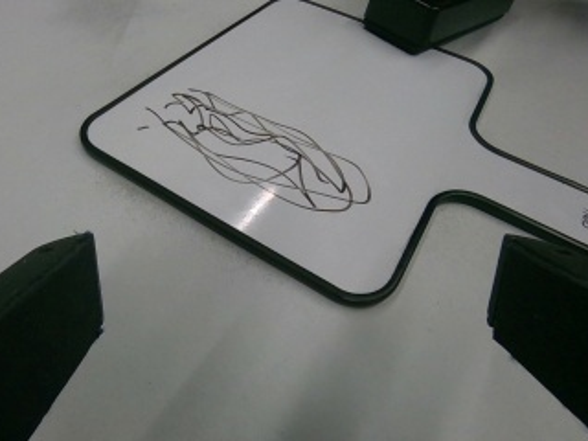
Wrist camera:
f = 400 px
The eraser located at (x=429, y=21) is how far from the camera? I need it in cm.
~24.9 cm
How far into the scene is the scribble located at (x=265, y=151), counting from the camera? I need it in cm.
~19.4 cm
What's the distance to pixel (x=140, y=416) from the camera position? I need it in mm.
~120 mm
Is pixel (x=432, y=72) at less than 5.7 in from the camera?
no
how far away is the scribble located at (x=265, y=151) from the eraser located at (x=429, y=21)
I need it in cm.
~14.1 cm
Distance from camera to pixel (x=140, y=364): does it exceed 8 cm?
yes
